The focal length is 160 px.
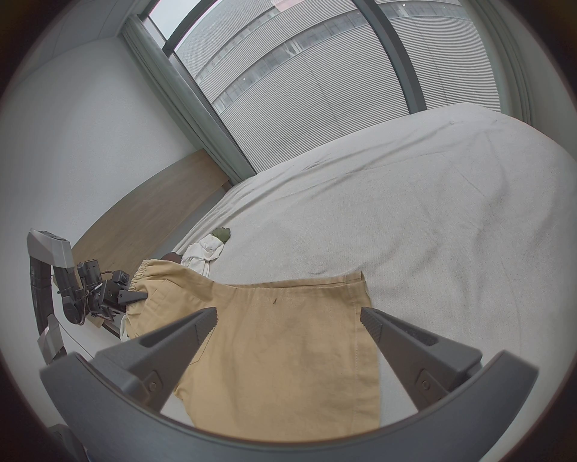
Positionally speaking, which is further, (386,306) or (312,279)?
(312,279)

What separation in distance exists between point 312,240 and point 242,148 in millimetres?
1323

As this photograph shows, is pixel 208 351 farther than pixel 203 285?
No

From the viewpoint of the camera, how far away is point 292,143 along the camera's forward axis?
44.24 inches

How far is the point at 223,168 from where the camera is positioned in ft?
4.287

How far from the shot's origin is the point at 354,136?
725mm

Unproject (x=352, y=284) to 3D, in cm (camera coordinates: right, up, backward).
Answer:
(7.5, -6.1, -16.9)

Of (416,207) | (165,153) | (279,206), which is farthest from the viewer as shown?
(165,153)

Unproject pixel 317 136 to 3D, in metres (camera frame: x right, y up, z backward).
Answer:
(0.221, 0.704, -1.033)

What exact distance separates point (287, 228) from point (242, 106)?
1246 millimetres

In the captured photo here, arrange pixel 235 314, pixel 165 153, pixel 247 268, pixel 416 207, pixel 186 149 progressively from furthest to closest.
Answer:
pixel 186 149
pixel 165 153
pixel 247 268
pixel 235 314
pixel 416 207

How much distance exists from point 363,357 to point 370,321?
0.279ft

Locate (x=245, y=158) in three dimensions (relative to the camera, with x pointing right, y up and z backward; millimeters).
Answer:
(-386, 674, -1325)

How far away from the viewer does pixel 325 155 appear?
681 millimetres

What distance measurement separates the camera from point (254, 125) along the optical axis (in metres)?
1.106

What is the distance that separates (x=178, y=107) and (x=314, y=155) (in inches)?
49.47

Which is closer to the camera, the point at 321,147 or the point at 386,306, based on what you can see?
the point at 386,306

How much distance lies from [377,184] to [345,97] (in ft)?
3.132

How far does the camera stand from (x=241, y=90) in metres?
0.933

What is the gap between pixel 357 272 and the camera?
7.07 inches

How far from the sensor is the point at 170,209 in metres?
0.920

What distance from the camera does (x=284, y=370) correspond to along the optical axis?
0.472 ft

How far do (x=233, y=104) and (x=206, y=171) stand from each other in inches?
23.87
